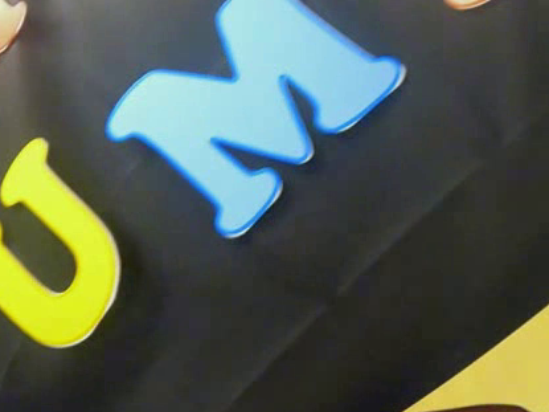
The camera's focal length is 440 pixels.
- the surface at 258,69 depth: 0.56 meters
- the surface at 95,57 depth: 0.60 meters
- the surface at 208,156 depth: 0.58 meters
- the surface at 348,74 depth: 0.53 meters
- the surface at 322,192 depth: 0.56 meters
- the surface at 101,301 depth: 0.63 meters
